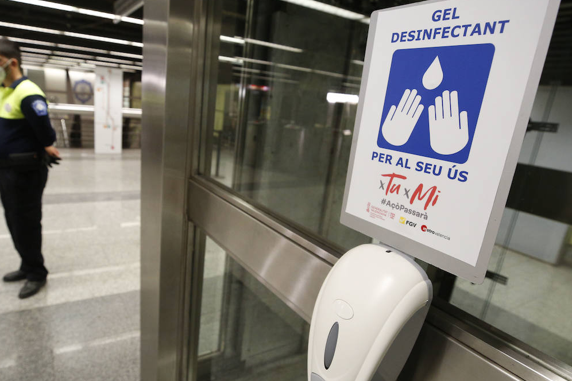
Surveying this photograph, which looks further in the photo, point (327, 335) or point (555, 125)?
point (555, 125)

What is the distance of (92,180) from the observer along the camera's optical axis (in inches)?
218

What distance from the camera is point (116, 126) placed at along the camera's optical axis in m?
7.87

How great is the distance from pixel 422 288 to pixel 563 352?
1.98 meters

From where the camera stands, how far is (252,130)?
1.67 metres

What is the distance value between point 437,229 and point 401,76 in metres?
0.20

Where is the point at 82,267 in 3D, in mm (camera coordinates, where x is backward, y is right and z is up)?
(-2874, -1743, -662)

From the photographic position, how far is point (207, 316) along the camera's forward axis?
1616 mm

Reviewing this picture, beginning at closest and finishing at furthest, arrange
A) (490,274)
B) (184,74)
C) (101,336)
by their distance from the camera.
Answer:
(490,274), (184,74), (101,336)

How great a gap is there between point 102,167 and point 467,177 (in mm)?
7255

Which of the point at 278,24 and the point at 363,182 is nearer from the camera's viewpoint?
the point at 363,182

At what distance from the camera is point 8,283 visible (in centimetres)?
250

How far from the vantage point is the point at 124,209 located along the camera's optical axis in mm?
4353

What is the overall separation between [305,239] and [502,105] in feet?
1.53

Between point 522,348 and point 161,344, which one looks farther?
point 161,344

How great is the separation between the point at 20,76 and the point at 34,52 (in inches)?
625

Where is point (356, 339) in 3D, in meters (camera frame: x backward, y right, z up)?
(-0.46, 0.09, -0.19)

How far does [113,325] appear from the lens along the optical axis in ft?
7.31

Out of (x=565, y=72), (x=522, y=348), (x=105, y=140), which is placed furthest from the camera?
(x=105, y=140)

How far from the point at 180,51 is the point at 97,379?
1.73 meters

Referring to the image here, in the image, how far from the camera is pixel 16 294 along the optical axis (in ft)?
7.85

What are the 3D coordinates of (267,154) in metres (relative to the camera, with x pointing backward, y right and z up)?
(-1.66, -0.09, 0.16)

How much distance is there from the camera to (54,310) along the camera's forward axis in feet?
7.47
